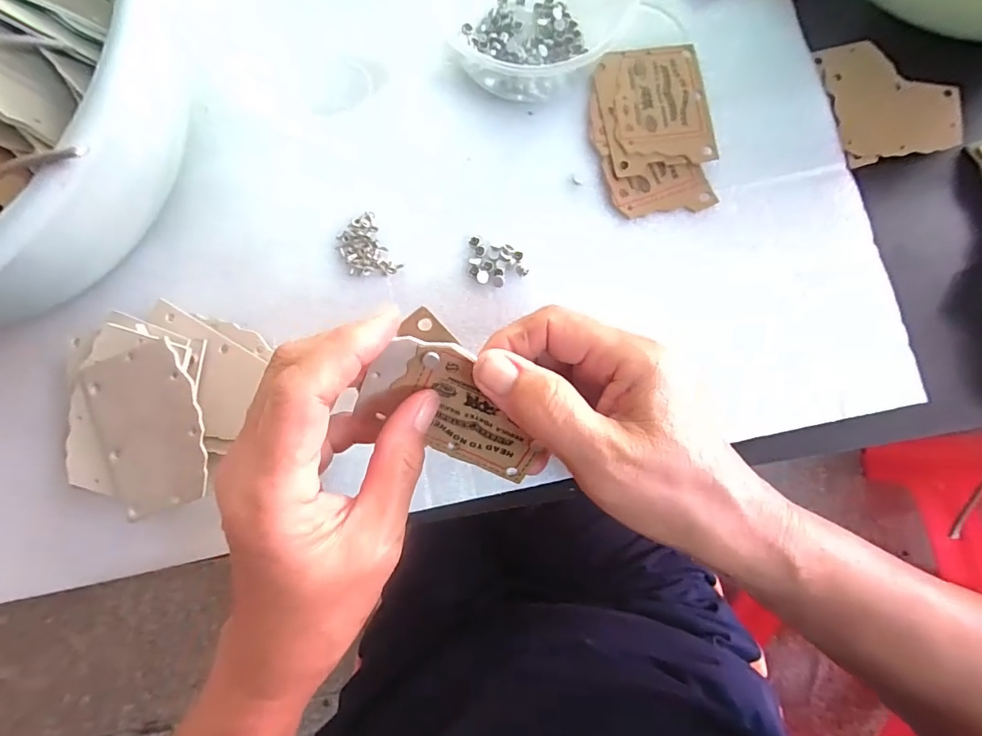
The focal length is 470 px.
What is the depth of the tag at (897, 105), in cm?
28.9
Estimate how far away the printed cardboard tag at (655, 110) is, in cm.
28.1
